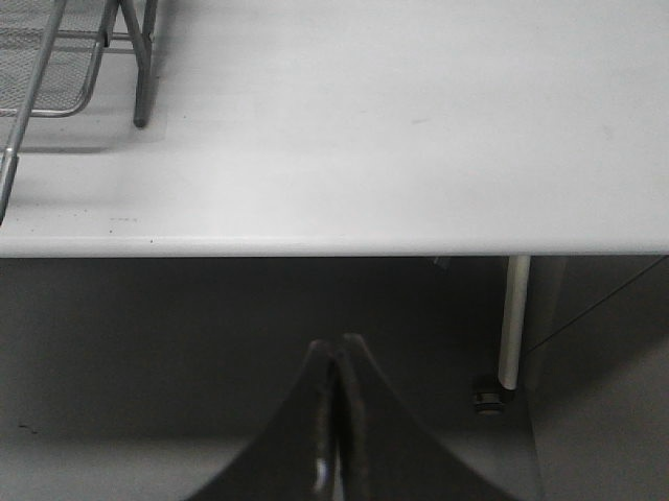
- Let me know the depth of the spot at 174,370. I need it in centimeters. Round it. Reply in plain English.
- The spot at 174,370 sits 107 centimeters from the camera.
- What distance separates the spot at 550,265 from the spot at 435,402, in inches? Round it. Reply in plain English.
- In the real scene, the spot at 550,265 and the spot at 435,402 are separated by 15 inches, point to point.
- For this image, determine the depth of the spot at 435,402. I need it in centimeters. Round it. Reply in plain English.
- Measured from the camera, the spot at 435,402 is 107 centimeters away.
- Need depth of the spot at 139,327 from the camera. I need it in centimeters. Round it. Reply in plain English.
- The spot at 139,327 is at a depth of 110 centimeters.
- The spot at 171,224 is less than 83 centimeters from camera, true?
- yes
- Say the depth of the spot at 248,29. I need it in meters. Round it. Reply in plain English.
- In camera coordinates, the spot at 248,29 has a depth of 0.50 meters.
